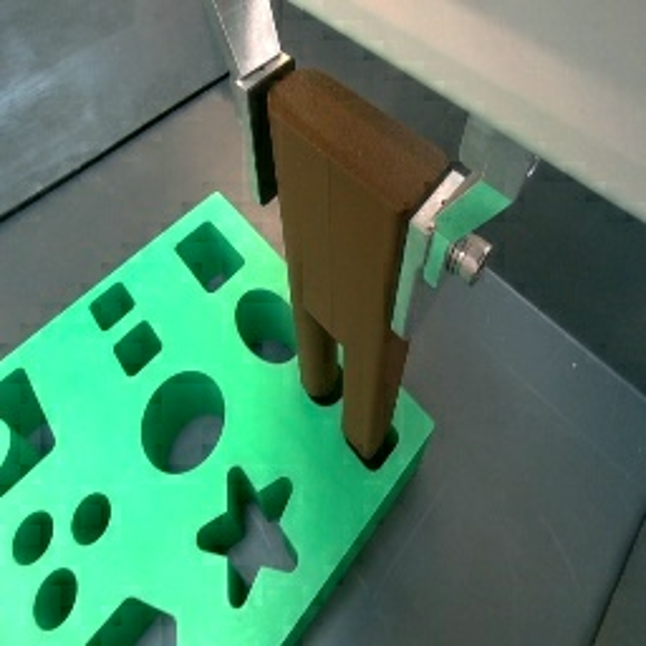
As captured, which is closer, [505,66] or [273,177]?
[505,66]

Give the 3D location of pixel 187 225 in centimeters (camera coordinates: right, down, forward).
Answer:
(-10.4, -6.0, 32.1)

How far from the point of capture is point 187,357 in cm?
26.5

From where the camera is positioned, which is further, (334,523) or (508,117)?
(334,523)

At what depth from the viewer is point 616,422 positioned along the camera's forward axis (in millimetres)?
289

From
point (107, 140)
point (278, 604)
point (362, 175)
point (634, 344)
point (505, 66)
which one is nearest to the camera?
point (505, 66)

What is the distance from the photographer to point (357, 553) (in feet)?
0.795

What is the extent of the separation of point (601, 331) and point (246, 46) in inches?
12.17

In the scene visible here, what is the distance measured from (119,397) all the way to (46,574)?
0.264 ft

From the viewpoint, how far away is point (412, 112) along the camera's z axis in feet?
1.108

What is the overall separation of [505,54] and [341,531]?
0.190 meters

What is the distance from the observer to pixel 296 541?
21.2cm

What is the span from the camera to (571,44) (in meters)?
0.061

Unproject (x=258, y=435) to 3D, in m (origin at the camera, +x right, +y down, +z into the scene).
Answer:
(-0.035, 0.051, 0.239)

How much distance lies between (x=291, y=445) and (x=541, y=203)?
0.753ft

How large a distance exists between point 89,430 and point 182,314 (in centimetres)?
8.1

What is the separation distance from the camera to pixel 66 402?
0.827 feet

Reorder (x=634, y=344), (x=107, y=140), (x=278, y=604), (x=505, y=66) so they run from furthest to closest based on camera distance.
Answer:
(x=107, y=140) → (x=634, y=344) → (x=278, y=604) → (x=505, y=66)

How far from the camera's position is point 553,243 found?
0.301m

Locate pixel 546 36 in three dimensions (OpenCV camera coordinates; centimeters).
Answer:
(3.7, -3.4, 6.3)

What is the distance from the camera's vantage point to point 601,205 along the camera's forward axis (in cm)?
26.6

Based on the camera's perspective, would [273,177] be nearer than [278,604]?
Yes
